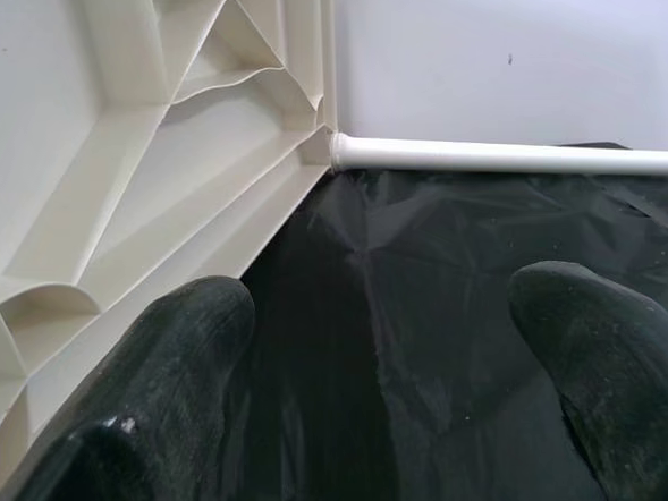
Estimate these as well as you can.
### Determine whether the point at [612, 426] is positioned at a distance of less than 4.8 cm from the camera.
no

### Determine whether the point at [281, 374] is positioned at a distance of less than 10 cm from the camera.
no

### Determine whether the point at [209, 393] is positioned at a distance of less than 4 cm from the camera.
no

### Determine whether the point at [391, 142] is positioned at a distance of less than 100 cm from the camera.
yes

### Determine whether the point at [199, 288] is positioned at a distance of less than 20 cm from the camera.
yes

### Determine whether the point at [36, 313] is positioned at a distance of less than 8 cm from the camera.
no

